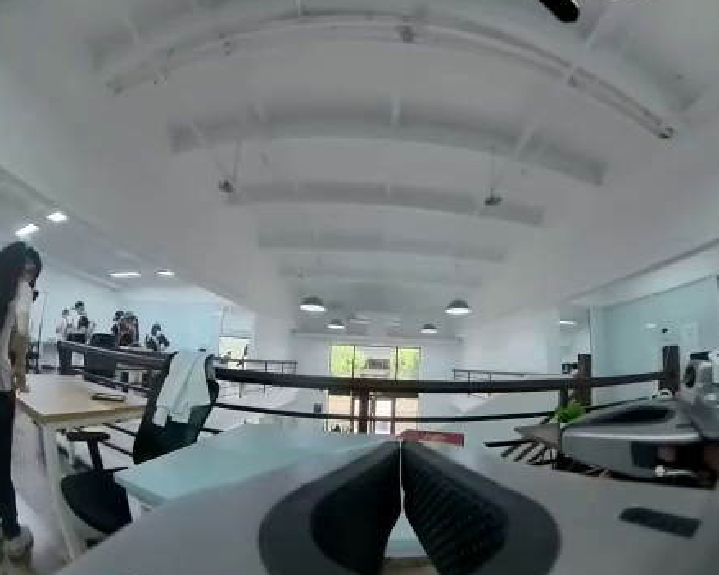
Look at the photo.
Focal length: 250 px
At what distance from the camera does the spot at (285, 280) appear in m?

6.80

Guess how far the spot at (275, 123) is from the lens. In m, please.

2.79

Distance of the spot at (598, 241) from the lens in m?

2.68

